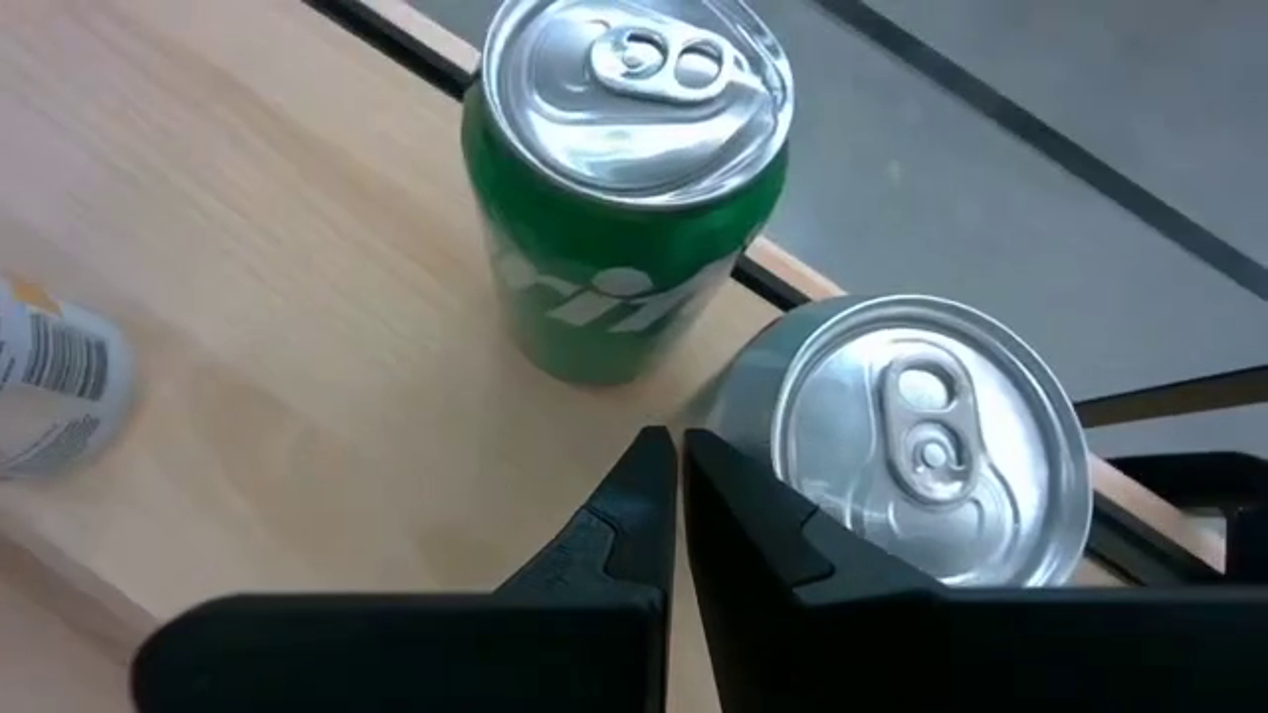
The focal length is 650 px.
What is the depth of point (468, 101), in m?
0.118
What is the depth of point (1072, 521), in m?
0.125
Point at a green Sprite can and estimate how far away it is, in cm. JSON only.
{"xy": [627, 105], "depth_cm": 10.8}
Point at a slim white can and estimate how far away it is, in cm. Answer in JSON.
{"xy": [68, 363], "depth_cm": 17.2}
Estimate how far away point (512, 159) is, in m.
0.108
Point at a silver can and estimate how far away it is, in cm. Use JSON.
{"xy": [900, 444], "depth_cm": 12.2}
